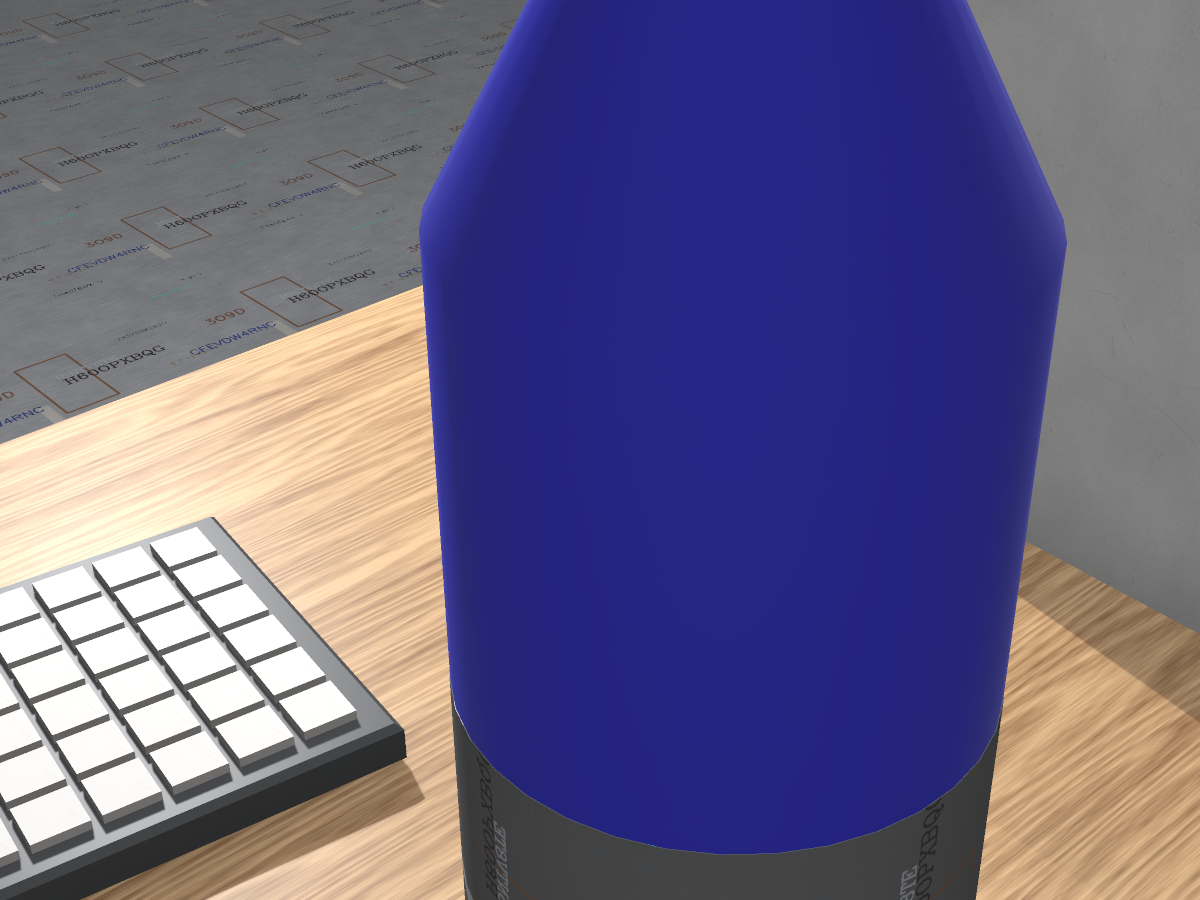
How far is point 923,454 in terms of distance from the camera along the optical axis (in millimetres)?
217

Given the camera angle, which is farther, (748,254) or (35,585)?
(35,585)

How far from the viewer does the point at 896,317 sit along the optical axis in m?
0.207

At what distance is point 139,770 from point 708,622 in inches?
11.19

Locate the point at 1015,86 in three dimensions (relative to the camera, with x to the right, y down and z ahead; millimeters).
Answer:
(123, -108, 522)

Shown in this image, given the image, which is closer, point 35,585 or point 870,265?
point 870,265

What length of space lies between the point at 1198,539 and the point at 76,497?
372 mm

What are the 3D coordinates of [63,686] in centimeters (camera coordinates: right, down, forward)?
(-15.2, 6.7, 49.6)

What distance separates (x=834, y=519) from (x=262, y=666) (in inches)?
12.48

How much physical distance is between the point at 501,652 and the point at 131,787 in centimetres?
24.8

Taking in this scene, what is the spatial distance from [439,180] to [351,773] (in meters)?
0.277

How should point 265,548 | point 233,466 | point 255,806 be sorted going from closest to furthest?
1. point 255,806
2. point 265,548
3. point 233,466

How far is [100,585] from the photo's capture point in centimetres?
54.3

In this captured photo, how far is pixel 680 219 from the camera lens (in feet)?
0.671

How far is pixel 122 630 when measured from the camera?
0.518 m

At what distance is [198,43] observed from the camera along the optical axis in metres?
3.723

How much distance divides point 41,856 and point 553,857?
0.233m

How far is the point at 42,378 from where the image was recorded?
8.117ft

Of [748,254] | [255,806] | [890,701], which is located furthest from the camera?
[255,806]

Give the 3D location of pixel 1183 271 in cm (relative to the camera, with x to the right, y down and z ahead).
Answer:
(16.6, -5.1, 49.8)

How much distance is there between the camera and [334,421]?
655 millimetres

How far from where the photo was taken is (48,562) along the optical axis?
578 mm

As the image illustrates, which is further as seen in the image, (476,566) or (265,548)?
(265,548)
